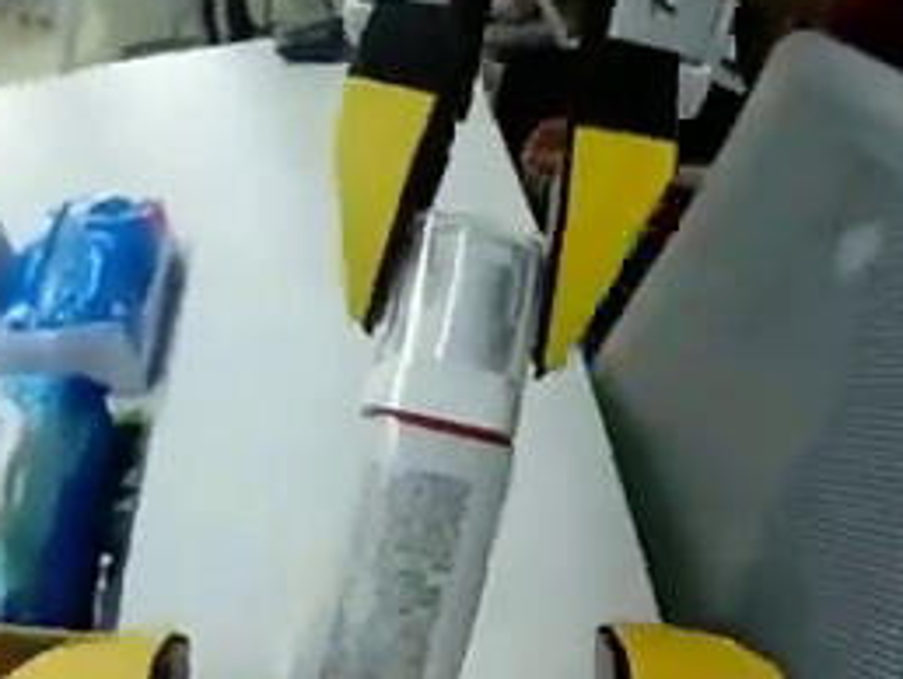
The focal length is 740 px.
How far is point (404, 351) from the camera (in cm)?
12.9
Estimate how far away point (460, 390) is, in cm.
12.4
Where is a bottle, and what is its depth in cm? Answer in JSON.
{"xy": [379, 666], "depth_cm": 10.9}
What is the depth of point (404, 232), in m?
0.143
